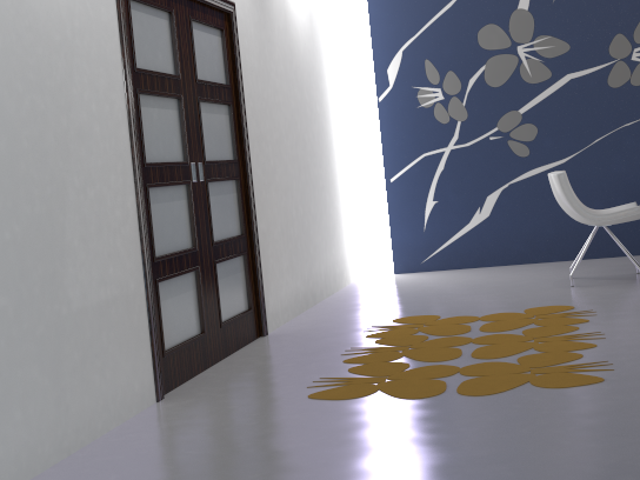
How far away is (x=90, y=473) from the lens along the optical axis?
12.1 feet

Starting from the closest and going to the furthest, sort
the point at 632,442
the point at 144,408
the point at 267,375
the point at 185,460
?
1. the point at 632,442
2. the point at 185,460
3. the point at 144,408
4. the point at 267,375

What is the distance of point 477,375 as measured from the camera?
182 inches

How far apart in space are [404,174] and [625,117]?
1.95 metres

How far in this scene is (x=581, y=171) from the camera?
29.0ft

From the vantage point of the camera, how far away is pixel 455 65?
901cm

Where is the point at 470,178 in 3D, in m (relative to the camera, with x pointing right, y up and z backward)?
(1.31, 0.54, -9.06)

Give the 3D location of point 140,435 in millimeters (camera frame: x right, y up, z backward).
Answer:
(-705, -768, -4177)

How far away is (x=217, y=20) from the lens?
20.0 ft

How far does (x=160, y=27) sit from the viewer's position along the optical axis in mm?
5271

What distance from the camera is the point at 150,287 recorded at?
15.7 feet

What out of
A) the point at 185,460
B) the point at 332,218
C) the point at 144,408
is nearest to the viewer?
the point at 185,460

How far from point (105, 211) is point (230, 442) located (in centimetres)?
116

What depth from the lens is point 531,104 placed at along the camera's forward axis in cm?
888

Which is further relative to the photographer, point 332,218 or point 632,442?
point 332,218

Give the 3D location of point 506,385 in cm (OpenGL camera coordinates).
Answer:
(78, -60, -437)

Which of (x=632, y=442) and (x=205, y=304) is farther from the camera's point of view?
(x=205, y=304)

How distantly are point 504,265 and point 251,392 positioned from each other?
470cm

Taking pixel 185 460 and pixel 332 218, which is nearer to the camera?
pixel 185 460

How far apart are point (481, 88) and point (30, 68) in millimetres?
5697

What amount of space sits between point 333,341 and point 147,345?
150 centimetres

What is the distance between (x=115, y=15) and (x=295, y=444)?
6.93ft

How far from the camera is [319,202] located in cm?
808
